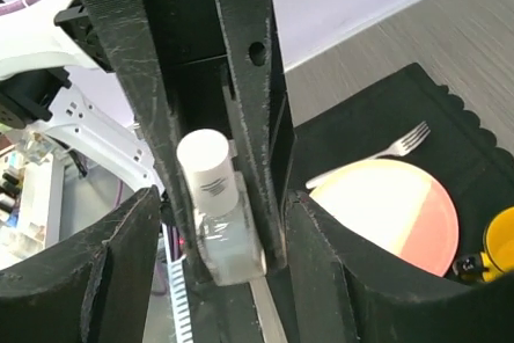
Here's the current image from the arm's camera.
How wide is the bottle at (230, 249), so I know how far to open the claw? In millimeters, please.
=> That'd be about 20 millimeters.
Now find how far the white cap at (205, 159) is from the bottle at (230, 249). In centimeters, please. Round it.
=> My estimate is 4 centimeters.
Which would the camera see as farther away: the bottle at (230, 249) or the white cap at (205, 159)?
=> The farther one is the bottle.
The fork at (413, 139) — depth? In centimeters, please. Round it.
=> That's 65 centimeters.
